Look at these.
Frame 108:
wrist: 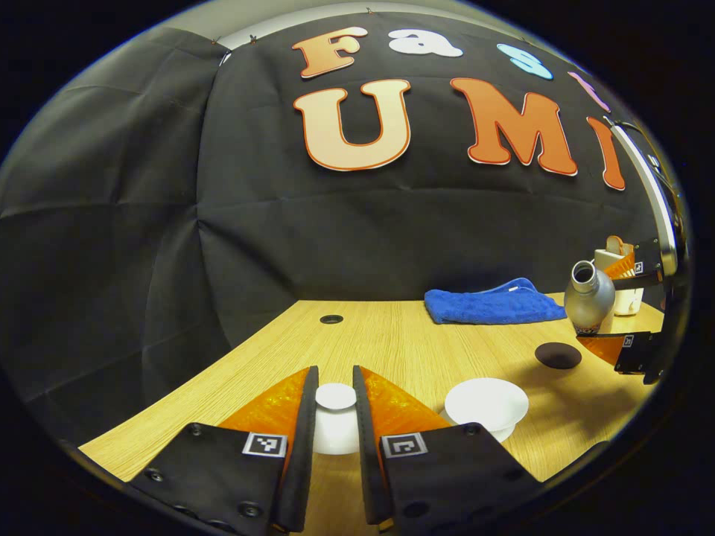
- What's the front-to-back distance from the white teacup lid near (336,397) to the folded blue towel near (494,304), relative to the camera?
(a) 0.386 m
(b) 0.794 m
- (a) 0.386 m
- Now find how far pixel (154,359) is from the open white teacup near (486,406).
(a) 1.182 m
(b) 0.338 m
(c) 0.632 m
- (c) 0.632 m
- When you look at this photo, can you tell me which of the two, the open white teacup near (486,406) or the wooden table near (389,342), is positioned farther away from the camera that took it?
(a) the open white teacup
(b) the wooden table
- (b) the wooden table
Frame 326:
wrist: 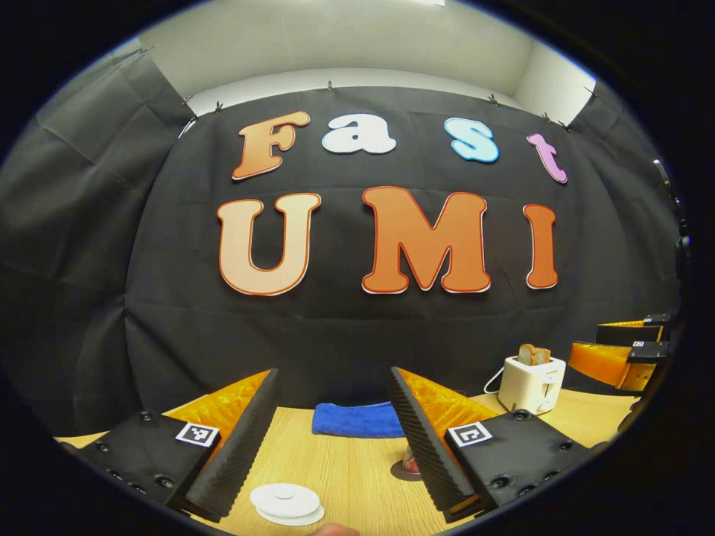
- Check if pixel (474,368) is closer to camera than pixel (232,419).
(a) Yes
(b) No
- (b) No
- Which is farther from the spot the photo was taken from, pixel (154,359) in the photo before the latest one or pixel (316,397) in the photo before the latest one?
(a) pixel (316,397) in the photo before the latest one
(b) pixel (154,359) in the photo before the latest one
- (b) pixel (154,359) in the photo before the latest one
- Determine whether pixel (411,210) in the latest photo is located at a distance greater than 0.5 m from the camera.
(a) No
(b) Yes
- (b) Yes
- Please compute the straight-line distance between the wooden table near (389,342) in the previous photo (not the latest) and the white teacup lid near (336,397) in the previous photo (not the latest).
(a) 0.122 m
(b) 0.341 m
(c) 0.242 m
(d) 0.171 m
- (b) 0.341 m
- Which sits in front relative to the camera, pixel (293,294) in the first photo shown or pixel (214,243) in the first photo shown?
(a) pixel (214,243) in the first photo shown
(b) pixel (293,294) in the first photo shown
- (a) pixel (214,243) in the first photo shown
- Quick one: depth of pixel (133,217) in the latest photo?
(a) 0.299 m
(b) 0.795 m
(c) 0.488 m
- (c) 0.488 m
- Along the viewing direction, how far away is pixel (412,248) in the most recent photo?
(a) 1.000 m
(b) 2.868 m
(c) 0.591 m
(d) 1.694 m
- (c) 0.591 m
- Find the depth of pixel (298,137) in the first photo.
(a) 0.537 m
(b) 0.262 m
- (a) 0.537 m
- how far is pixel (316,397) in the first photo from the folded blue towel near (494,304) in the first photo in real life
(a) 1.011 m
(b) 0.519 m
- (b) 0.519 m
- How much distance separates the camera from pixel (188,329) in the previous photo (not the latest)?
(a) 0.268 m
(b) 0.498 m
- (b) 0.498 m
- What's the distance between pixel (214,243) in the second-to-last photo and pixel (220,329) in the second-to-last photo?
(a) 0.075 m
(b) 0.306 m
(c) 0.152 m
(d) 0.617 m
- (b) 0.306 m
